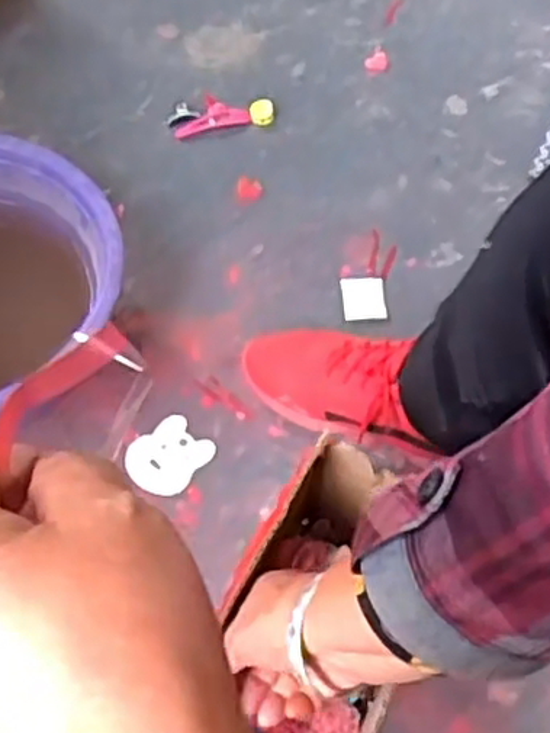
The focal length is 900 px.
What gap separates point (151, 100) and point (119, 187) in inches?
6.64

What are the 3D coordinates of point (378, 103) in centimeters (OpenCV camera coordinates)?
(11.8, -30.1, 101.5)

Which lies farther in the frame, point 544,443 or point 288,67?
point 288,67

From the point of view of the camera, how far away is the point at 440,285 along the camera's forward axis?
883 mm

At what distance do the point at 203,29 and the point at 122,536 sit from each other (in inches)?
38.86

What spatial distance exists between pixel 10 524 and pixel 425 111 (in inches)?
35.91

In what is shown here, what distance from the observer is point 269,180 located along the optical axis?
93.7cm

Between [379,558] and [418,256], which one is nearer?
[379,558]

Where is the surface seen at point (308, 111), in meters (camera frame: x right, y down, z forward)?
(0.038, -0.288, 1.003)

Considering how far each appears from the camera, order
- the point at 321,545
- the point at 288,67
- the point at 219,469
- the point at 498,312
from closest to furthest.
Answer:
the point at 498,312 < the point at 321,545 < the point at 219,469 < the point at 288,67

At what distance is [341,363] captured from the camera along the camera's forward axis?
75.3cm

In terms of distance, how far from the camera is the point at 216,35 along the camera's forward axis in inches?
42.41

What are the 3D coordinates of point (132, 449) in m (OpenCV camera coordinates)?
(-0.121, 0.070, 0.771)

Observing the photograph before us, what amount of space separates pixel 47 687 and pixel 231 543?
1.871 ft

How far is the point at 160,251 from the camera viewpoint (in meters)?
0.87

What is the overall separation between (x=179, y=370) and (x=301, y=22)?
531mm

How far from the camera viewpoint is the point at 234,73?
1.04 meters

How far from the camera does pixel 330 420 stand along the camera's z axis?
0.75m

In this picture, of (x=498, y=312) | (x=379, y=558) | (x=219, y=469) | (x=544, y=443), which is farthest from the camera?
(x=219, y=469)

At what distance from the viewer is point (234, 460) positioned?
77.1 cm

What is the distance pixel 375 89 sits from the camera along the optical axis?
1025mm

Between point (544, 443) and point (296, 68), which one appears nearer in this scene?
point (544, 443)
